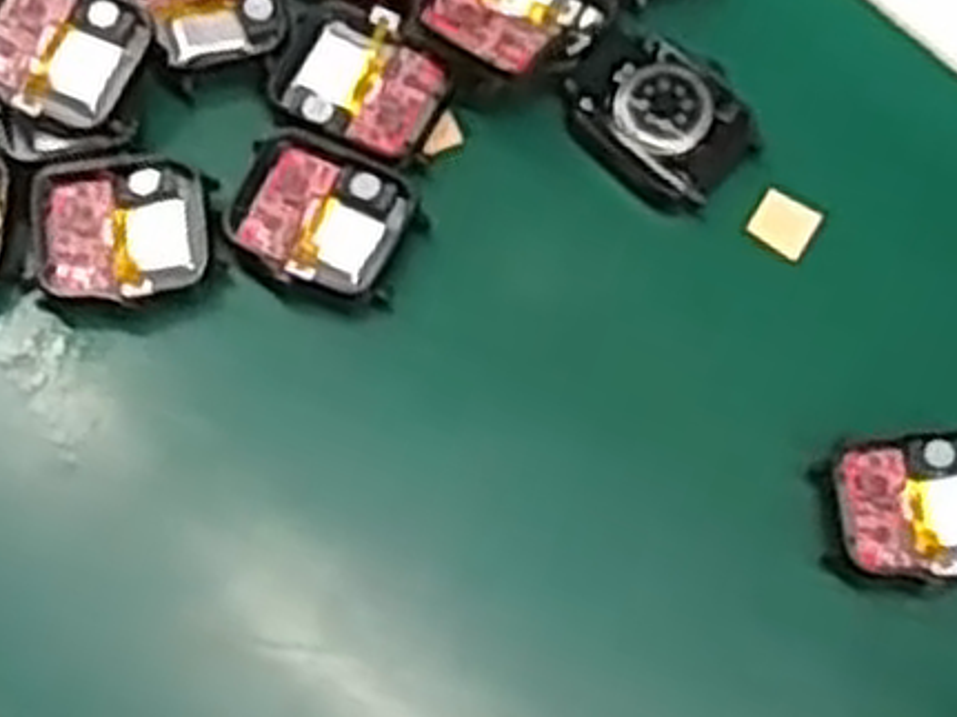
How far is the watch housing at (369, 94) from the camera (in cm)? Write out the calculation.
Opposite edges: (284, 46), (433, 130)
Physical size ≈ 4.4 cm
Size in the image = √((433 - 284)² + (130 - 46)²) = 171 px
Focal length ≈ 1640 px
Distance from the camera = focal length × physical size / size in the image = 1640 × 4.4 / 171 = 42.2 cm
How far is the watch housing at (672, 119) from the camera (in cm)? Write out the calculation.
Opposite edges: (585, 53), (727, 180)
Physical size ≈ 5.0 cm
Size in the image = √((727 - 585)² + (180 - 53)²) = 191 px
Distance from the camera = focal length × physical size / size in the image = 1640 × 5.0 / 191 = 42.9 cm
